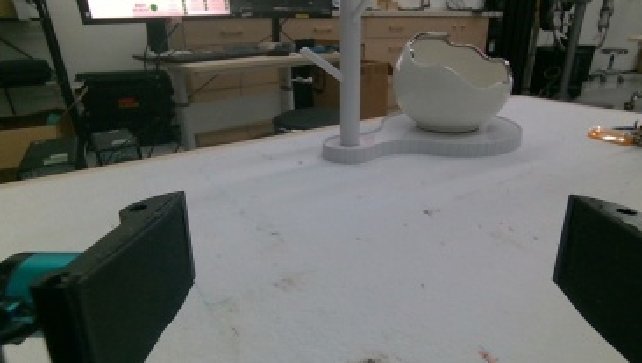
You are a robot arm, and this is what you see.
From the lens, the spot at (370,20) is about 108.1 inches away.
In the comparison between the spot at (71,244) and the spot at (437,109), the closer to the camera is the spot at (71,244).
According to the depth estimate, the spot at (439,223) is 10.8 inches from the camera.
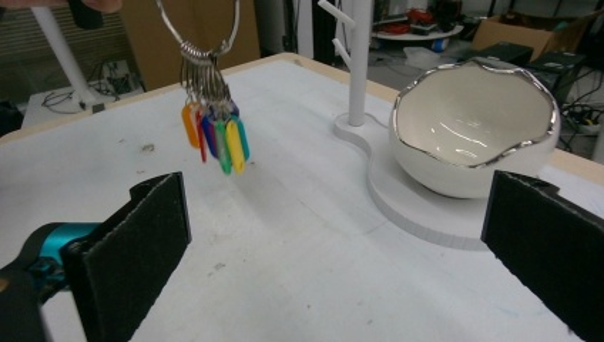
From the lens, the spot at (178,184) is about 3.5 inches away.
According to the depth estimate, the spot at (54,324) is 9.1 inches from the camera.
